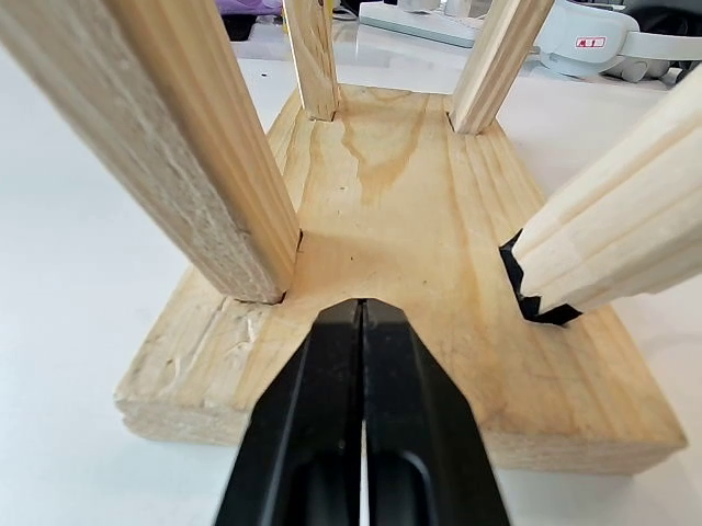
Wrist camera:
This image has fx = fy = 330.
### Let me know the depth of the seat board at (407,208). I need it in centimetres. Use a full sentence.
The camera is separated from the seat board at (407,208) by 15.6 cm.

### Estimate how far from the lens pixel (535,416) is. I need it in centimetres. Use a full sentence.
Measured from the camera, pixel (535,416) is 9.2 cm away.

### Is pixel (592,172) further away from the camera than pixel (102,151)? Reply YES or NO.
YES

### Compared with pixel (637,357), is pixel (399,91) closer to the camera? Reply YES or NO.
NO

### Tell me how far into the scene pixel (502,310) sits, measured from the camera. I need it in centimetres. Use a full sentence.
Pixel (502,310) appears at a camera distance of 11.5 cm.

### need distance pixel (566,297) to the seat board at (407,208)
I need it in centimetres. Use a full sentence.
The Euclidean distance from pixel (566,297) to the seat board at (407,208) measures 7.8 cm.

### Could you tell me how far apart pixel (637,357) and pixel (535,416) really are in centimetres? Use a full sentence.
The segment joining pixel (637,357) and pixel (535,416) has a length of 4.7 cm.

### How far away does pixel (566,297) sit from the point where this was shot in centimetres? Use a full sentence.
Seen from the camera, pixel (566,297) lies at a depth of 10.4 cm.

